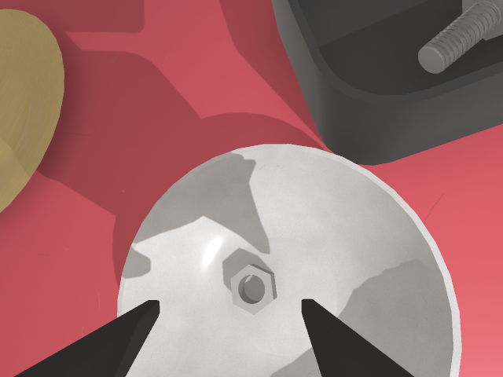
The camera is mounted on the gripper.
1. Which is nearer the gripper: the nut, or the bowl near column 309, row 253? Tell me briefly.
closer: the nut
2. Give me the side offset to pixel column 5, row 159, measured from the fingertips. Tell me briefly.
Approximately 220 mm left.
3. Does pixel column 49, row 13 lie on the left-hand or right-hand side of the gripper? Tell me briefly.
My answer: left.
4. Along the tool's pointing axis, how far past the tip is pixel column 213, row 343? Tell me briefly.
Looks like 37 mm.
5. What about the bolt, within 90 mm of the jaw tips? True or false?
false
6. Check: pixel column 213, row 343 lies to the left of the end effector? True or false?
true
